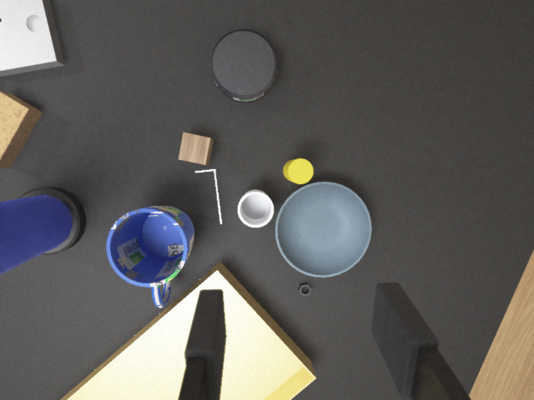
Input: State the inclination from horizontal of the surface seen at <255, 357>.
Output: 0°.
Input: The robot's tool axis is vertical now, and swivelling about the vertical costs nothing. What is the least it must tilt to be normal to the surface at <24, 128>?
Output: 90°.
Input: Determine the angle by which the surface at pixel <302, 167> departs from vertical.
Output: 90°.
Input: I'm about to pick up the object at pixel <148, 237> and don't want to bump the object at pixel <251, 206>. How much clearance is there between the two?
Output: 6.2 cm.
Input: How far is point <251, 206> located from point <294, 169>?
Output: 9.8 cm.
